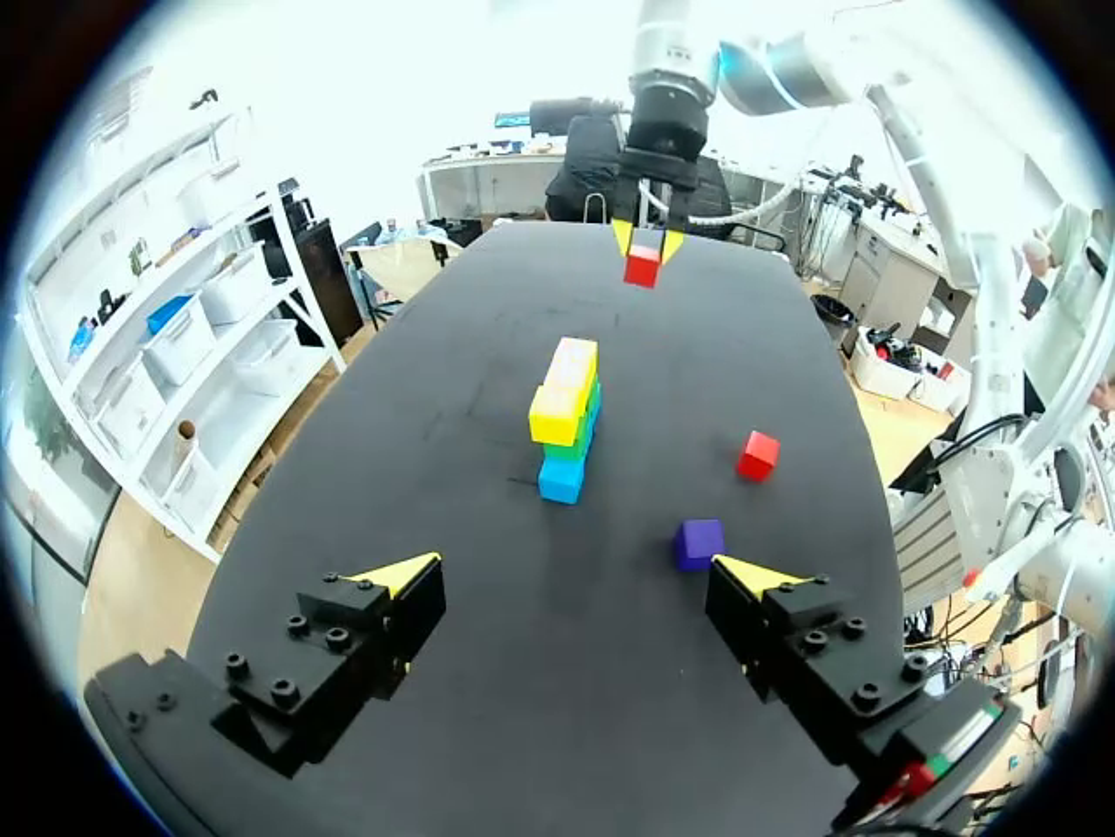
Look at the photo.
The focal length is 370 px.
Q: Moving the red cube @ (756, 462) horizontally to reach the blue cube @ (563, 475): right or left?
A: left
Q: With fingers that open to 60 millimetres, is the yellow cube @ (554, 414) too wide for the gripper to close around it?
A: no
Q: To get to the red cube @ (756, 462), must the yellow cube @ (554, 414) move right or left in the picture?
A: right
